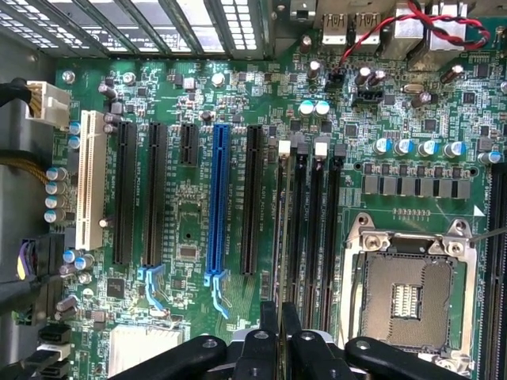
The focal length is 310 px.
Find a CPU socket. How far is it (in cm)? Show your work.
Position in the image: (408, 297)
Edge pixels: (342, 285), (474, 293)
Span in pixels = sqrt((474 - 342)^2 + (293 - 285)^2) = 132 px
Actual span: about 7.7 cm
Depth = focal length * actual span / span in pixels = 310 * 7.7 / 132 = 18.1 cm
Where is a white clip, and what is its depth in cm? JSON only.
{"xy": [284, 146], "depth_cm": 17.5}
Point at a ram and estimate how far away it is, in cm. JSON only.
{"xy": [280, 229], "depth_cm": 19.3}
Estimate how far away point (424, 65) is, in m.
0.18
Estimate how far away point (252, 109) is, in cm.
19.5
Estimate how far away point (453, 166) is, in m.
0.18
